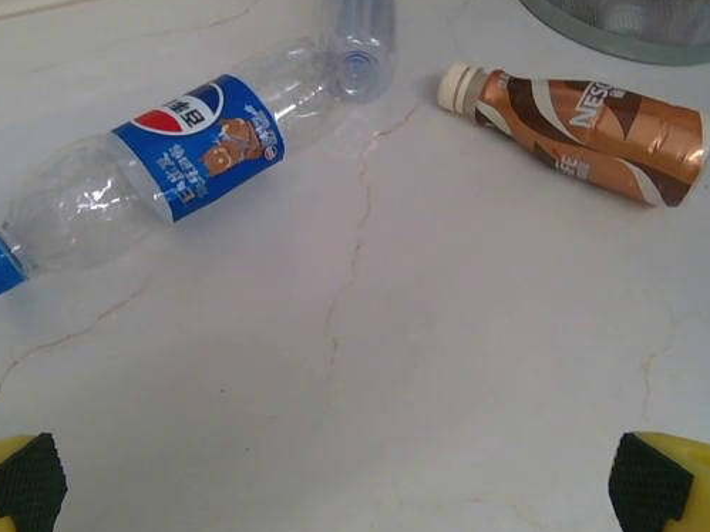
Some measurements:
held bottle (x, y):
No held bottle in this image.
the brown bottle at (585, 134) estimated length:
165 mm.
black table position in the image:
Black table not visible.
